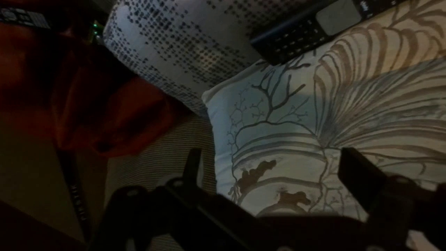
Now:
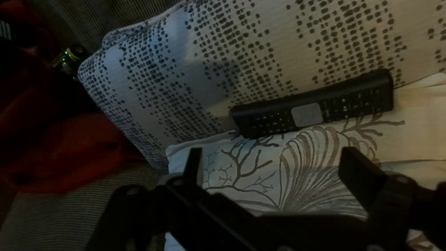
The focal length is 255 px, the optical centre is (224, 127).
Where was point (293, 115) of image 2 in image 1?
[320, 23]
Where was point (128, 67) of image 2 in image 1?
[136, 21]
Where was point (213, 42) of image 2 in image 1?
out of view
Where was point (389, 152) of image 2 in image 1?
out of view
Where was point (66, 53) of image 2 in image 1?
[95, 25]
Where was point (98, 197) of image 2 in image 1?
[163, 151]
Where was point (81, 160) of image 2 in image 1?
[141, 122]
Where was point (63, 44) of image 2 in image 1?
[91, 18]
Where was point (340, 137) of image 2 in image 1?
[389, 33]
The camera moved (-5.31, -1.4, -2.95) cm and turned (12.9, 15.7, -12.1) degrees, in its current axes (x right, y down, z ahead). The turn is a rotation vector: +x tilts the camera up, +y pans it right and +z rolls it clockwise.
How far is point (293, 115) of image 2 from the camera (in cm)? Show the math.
Same point in image 1: (320, 23)
Lens distortion: small
Without the rotation = (320, 23) rotated by (-12.9, -15.7, 12.1) degrees = (255, 102)
Parallax in x = 255 - 293 = -38 px
Pixels from centre = 255 - 224 = 31 px
Depth = (focal length * move right - pixels from centre * move ahead) / parallax = (255 * (-5.31) - 31 * (-2.95)) / (-38) = (-1354.05 - (-91.45)) / (-38) = -1262.6 / (-38) = 33.2 cm
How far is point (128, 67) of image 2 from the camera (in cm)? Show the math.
Same point in image 1: (136, 21)
Lens distortion: small
Without the rotation = (136, 21) rotated by (-12.9, -15.7, 12.1) degrees = (80, 50)
Parallax in x = 80 - 128 = -48 px
Pixels from centre = 80 - 224 = -144 px
Depth = (focal length * move right - pixels from centre * move ahead) / parallax = (255 * (-5.31) - (-144) * (-2.95)) / (-48) = (-1354.05 - 424.8) / (-48) = -1778.85 / (-48) = 37.1 cm
